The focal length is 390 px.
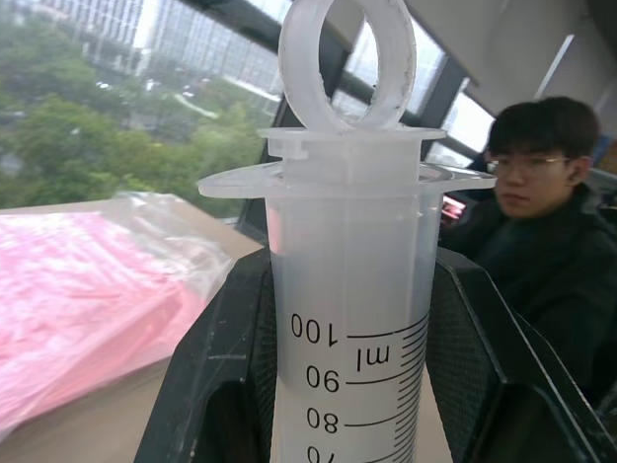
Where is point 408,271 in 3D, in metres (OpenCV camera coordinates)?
(0.019, 0.008, 0.073)

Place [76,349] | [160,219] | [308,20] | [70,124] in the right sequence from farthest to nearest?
1. [70,124]
2. [160,219]
3. [76,349]
4. [308,20]

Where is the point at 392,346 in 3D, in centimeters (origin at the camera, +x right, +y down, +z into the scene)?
(1.7, 2.3, 7.6)

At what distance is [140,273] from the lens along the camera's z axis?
0.409 m

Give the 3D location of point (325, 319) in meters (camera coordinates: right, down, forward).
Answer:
(0.003, 0.017, 0.076)

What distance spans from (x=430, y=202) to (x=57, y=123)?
104.2 cm

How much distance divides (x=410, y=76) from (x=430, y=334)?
5.3cm

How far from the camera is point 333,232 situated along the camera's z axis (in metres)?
0.071

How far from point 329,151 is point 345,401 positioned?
0.050 metres

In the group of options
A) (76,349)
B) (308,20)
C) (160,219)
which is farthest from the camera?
(160,219)

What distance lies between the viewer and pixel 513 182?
2.726 ft

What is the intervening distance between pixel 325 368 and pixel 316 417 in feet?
0.041

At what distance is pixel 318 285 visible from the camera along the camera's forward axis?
7.5 centimetres

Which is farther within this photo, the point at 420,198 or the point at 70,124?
the point at 70,124

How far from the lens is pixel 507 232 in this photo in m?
0.868

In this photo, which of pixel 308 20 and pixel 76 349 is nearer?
pixel 308 20

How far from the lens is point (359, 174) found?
6.8 centimetres

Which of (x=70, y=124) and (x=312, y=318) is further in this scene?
(x=70, y=124)

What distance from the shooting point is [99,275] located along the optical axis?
377mm

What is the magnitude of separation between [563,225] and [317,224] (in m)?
0.939

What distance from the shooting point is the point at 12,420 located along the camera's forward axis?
22.8 cm

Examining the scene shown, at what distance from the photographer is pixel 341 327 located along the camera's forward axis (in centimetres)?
7.5
